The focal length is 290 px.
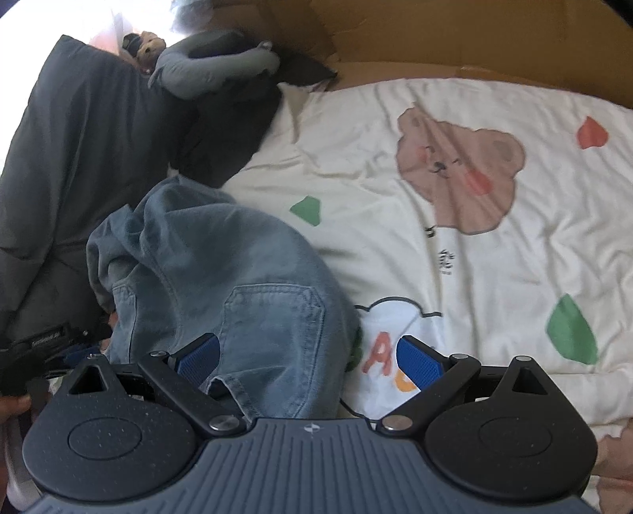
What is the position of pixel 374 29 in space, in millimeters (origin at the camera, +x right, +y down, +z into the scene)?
(133, -505, 455)

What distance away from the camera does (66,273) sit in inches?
20.09

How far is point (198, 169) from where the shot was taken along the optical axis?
21.10 inches

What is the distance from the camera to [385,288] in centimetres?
31.4

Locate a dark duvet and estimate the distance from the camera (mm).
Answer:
(79, 138), 444 mm

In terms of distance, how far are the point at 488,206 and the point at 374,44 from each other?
0.470 m

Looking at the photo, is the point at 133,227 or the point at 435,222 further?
the point at 133,227

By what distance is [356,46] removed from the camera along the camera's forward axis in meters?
0.524

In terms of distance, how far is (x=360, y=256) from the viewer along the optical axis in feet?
1.125

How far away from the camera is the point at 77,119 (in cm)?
42.4

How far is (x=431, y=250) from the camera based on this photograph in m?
0.304

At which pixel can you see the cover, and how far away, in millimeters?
(494, 253), 271 millimeters

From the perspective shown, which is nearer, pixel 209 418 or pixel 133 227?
pixel 209 418

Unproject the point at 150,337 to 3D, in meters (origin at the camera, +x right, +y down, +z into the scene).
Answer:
(-0.227, 0.091, 0.374)

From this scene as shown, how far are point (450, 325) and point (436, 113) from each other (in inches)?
12.42

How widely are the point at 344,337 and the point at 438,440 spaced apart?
24.2 cm

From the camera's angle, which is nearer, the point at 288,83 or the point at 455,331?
the point at 455,331

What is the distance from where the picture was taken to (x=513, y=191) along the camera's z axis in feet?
0.920

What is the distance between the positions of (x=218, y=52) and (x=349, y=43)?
32.3 cm
